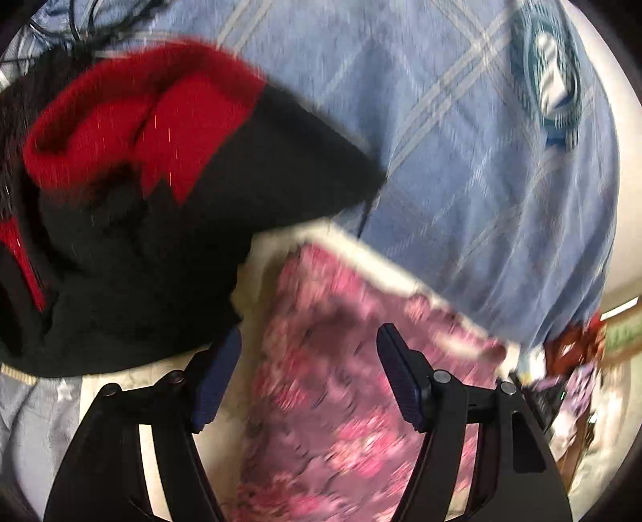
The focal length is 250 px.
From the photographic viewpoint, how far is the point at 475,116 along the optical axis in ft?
0.532

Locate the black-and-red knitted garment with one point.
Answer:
(152, 192)

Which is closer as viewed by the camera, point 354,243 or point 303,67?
point 303,67

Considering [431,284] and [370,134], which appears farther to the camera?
[431,284]

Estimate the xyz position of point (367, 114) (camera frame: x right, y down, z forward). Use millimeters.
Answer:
(42, -117, 165)

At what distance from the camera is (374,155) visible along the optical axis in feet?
0.619

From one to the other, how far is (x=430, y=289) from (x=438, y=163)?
0.177 meters

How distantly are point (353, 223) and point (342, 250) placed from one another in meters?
0.030

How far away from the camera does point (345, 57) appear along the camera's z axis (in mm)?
132

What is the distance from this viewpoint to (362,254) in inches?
9.75

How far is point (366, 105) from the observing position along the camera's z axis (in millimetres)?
160

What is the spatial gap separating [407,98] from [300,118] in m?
0.093

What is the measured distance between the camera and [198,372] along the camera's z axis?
0.074 meters

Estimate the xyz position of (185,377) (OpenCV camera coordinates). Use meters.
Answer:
(-0.044, 0.039, 0.071)

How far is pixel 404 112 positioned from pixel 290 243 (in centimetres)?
14.4

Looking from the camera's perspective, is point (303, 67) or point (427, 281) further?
point (427, 281)

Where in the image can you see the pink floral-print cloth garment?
(332, 385)

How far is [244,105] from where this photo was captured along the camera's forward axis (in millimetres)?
120

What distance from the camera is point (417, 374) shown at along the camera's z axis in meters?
0.078
